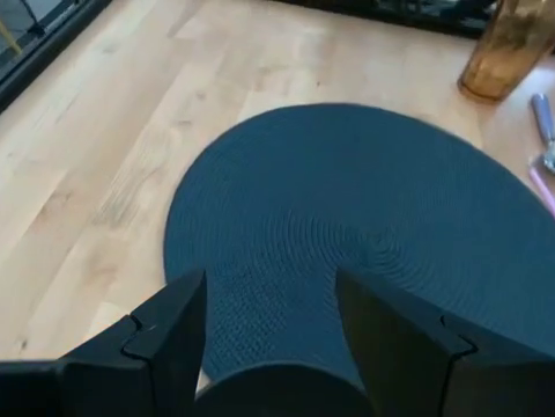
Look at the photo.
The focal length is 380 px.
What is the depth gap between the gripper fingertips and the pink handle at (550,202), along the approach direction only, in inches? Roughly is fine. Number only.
11
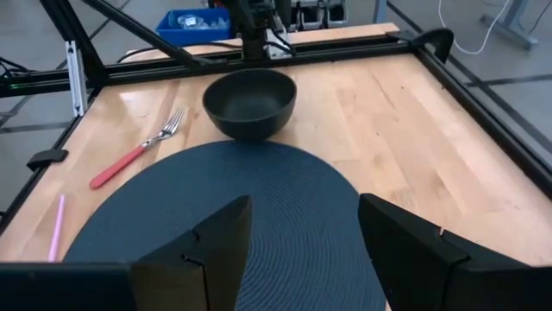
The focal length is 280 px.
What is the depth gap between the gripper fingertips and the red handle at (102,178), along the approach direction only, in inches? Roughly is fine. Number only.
12
